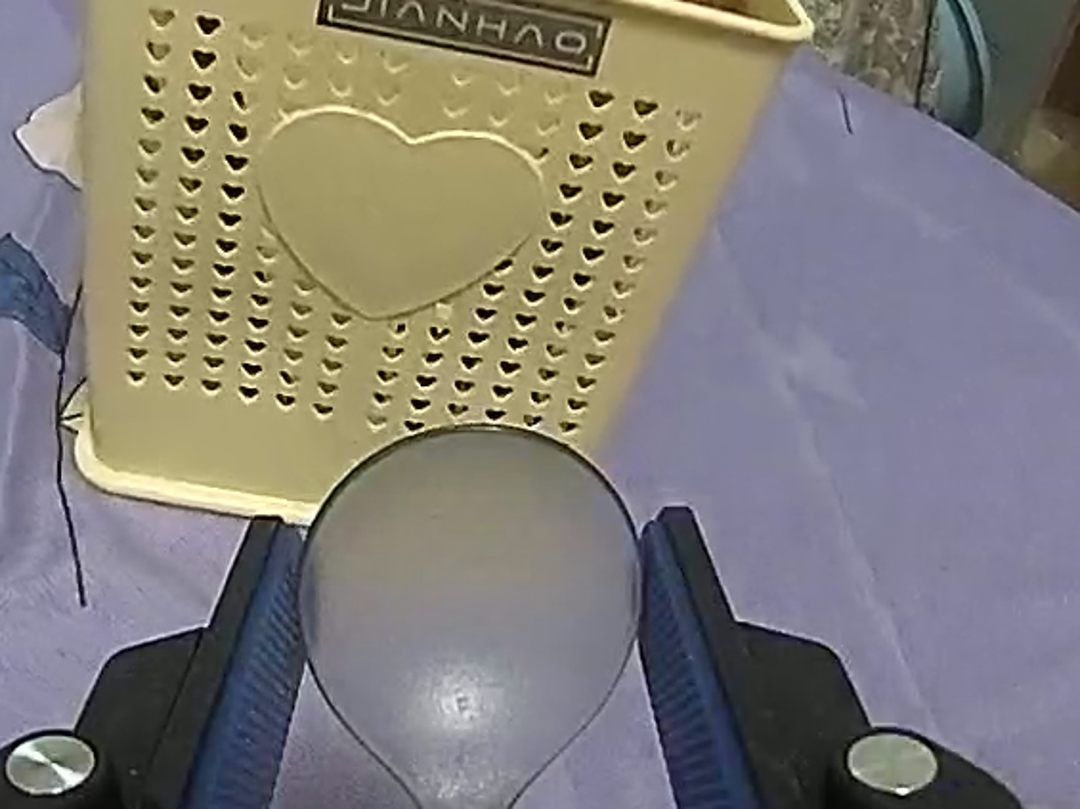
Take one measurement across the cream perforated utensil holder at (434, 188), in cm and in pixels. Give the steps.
Real span ≈ 13.0 cm
Edge pixels: (85, 162), (731, 175)
Span in pixels = √((731 − 85)² + (175 − 162)²) = 646 px
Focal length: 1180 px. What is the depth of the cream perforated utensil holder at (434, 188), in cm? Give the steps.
Distance = focal length × real span / span in pixels = 1180 × 13.0 / 646 = 23.7 cm
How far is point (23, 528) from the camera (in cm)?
26.1
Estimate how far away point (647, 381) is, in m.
0.363
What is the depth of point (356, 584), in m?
0.118
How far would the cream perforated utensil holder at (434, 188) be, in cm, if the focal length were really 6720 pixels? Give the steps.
Distance = focal length × real span / span in pixels = 6720 × 13.0 / 646 = 135.2 cm
